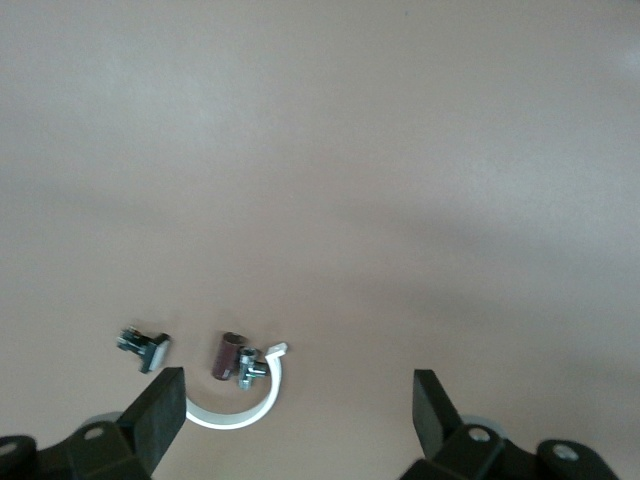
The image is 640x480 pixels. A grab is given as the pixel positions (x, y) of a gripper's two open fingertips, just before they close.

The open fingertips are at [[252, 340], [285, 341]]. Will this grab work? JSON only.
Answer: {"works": false, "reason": "slips"}

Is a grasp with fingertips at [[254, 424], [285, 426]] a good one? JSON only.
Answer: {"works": false, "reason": "misses"}

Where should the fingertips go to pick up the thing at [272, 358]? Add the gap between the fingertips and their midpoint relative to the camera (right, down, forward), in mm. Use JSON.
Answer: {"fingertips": [[256, 395], [272, 410]], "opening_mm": 35, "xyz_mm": [-86, 234, 571]}

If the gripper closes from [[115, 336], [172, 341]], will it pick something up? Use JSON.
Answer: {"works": true}

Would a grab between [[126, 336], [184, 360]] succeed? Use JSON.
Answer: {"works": false, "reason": "finger_hits_object"}

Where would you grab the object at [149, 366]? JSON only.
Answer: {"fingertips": [[138, 361], [167, 334]]}

